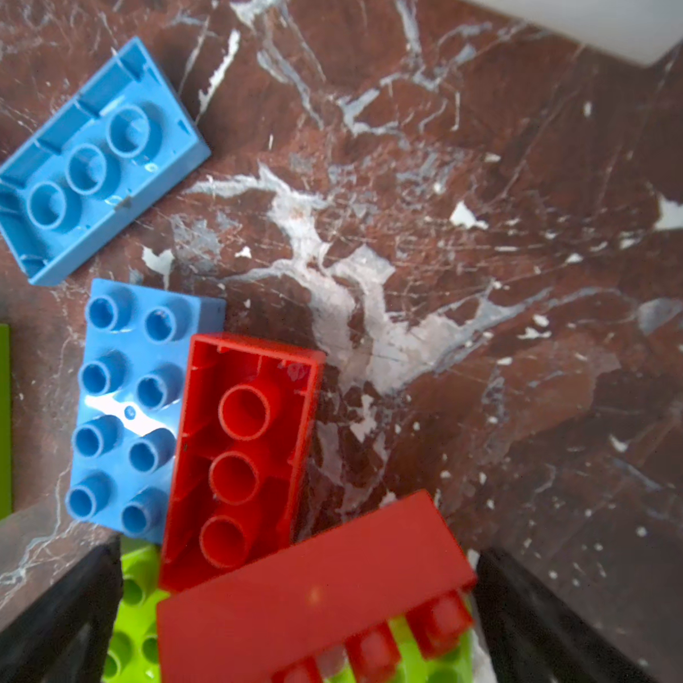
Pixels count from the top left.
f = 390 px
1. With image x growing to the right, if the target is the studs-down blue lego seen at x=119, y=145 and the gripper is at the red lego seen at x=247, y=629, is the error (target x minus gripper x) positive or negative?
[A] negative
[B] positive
[A]
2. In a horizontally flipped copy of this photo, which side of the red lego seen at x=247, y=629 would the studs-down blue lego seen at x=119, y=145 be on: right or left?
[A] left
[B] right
[B]
